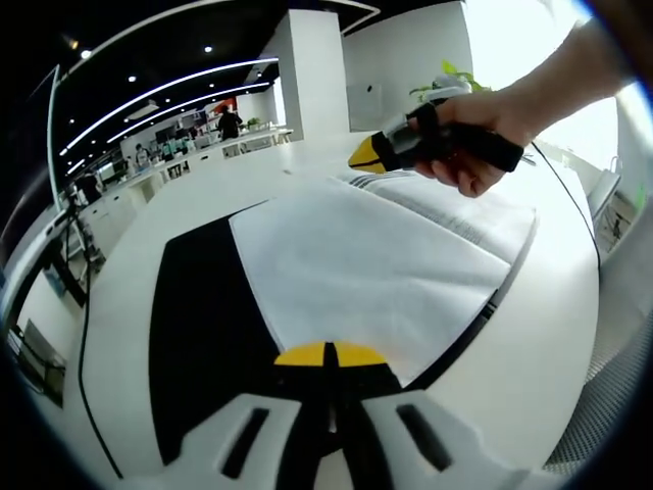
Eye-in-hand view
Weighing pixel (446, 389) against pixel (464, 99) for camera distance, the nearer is pixel (446, 389).
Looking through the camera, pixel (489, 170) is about 16.4 cm away.
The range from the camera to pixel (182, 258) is 22.3 cm.
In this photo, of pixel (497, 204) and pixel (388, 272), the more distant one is pixel (497, 204).
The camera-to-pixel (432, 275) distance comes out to 15.5 cm.
